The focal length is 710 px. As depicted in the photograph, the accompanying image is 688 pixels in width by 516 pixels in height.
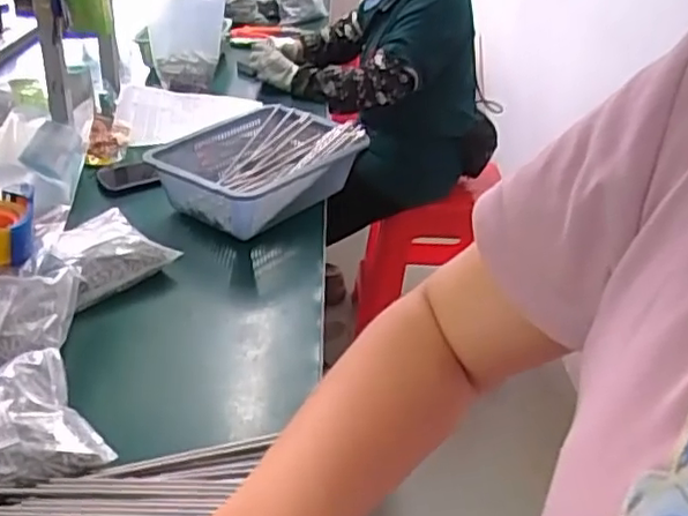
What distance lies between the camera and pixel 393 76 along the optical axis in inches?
53.96

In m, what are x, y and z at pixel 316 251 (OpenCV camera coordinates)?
(-0.042, -0.010, 1.023)

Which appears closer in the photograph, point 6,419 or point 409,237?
point 6,419

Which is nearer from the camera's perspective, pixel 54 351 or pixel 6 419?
pixel 6 419

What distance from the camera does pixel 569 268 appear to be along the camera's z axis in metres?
0.31

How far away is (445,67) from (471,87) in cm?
11.7

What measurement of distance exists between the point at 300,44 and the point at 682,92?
1331 mm

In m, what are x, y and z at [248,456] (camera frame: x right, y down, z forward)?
(-0.091, 0.187, 0.661)

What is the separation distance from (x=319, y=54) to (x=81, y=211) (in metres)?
0.76

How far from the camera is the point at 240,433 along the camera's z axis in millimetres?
716

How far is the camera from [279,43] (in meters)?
1.49

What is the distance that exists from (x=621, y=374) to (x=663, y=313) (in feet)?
0.08

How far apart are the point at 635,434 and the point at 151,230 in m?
0.84

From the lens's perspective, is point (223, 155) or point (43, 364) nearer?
point (43, 364)

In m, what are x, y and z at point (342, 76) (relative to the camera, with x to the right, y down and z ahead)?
(-0.008, -0.362, 1.426)

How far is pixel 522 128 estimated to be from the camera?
5.744 feet

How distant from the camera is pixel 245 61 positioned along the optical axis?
1.47m

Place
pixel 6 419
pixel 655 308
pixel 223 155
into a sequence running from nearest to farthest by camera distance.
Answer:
pixel 655 308, pixel 6 419, pixel 223 155

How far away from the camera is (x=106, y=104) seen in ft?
4.21

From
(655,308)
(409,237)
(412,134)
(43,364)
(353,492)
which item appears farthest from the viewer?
(409,237)

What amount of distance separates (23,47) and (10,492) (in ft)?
3.88

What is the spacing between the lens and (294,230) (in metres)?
1.03

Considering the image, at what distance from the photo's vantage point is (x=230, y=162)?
1152mm
